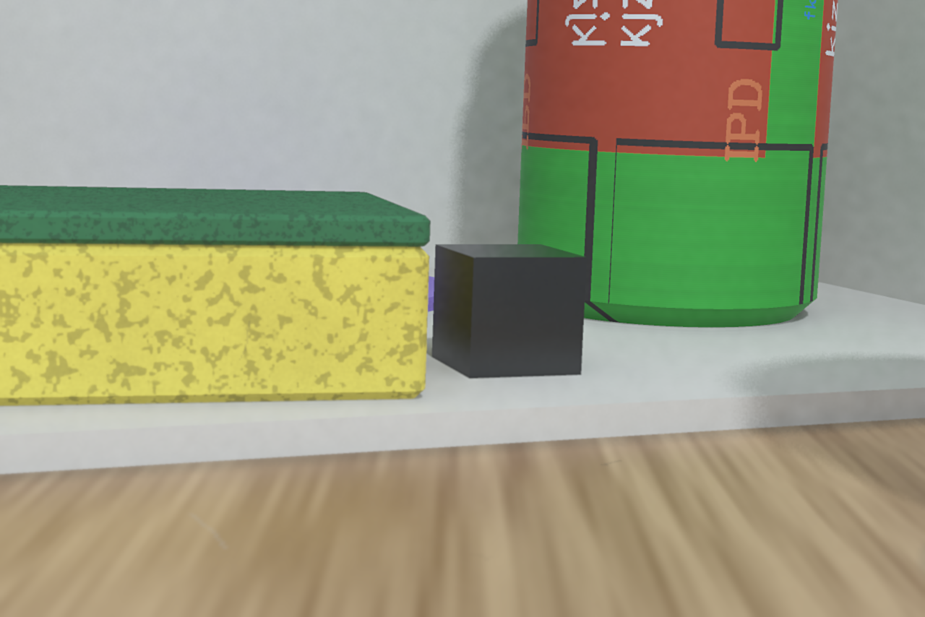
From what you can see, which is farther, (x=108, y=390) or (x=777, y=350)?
(x=777, y=350)

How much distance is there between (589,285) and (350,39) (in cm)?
14.5

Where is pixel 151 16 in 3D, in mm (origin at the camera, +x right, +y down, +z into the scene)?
(-99, -93, 468)

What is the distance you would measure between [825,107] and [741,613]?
0.241m

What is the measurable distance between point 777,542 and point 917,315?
0.230 metres

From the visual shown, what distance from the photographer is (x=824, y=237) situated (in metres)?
0.510

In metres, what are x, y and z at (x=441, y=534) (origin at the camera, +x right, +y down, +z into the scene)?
(-0.003, 0.035, 0.226)

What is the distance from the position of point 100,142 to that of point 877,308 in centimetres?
24.9

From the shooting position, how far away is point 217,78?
478mm

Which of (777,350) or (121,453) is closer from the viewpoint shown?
(121,453)

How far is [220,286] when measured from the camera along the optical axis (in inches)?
10.93

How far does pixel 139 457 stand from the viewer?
260 millimetres

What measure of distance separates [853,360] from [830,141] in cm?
17.0

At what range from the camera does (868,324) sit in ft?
1.368

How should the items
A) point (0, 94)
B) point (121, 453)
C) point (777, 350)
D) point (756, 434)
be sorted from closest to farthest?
point (121, 453) < point (756, 434) < point (777, 350) < point (0, 94)

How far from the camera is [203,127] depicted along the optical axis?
479 millimetres

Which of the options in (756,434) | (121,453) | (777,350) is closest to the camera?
(121,453)

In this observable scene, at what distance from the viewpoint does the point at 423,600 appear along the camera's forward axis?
0.196m

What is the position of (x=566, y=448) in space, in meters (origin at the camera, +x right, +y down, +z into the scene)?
(0.020, 0.027, 0.285)

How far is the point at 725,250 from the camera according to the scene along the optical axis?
0.391m

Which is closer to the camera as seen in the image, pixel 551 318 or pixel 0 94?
pixel 551 318

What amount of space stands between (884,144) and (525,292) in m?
0.210

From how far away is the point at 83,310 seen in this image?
0.893ft
